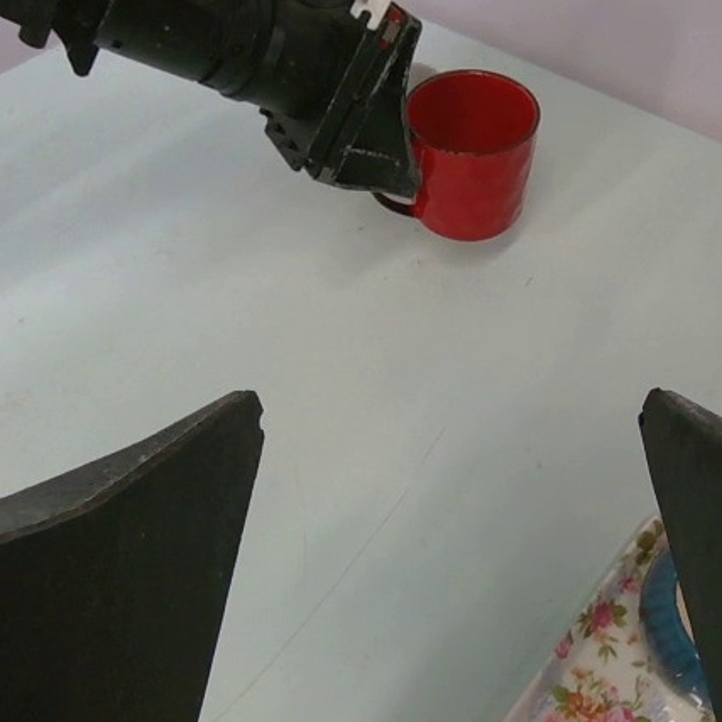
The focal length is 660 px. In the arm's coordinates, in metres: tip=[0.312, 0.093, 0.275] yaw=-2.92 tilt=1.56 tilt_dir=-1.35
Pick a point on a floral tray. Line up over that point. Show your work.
Floral tray: at (623, 672)
Where the gripper would land: (469, 663)
Offset right in the picture ≈ 0.080 m
Offset up in the picture ≈ -0.007 m
Picture right, in the arm's axes = (cos(yaw), sin(yaw)) = (cos(-2.92), sin(-2.92)) = (-0.976, -0.220)
Picture up, in the arm's axes = (-sin(yaw), cos(yaw)) = (0.220, -0.976)
Move = offset right × picture right + offset up × picture up = 0.080 × (-0.976, -0.220) + (-0.007) × (0.220, -0.976) = (-0.080, -0.011) m
Goal = tip + move = (0.312, 0.093) + (-0.080, -0.011) = (0.232, 0.082) m
Distance to move = √((-0.080)² + (-0.011)²) = 0.081 m
Lined up to begin with (within 0.02 m)? 0.081 ≥ 0.02, so no
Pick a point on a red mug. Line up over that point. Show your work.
Red mug: at (472, 115)
Where the gripper would land: (469, 663)
Offset right in the picture ≈ 0.008 m
Offset up in the picture ≈ 0.333 m
Picture right, in the arm's axes = (cos(yaw), sin(yaw)) = (cos(-2.92), sin(-2.92)) = (-0.976, -0.220)
Picture up, in the arm's axes = (-sin(yaw), cos(yaw)) = (0.220, -0.976)
Move = offset right × picture right + offset up × picture up = 0.008 × (-0.976, -0.220) + 0.333 × (0.220, -0.976) = (0.065, -0.327) m
Goal = tip + move = (0.312, 0.093) + (0.065, -0.327) = (0.377, -0.234) m
Distance to move = √(0.065² + (-0.327)²) = 0.333 m
Lined up to begin with (within 0.02 m)? 0.333 ≥ 0.02, so no
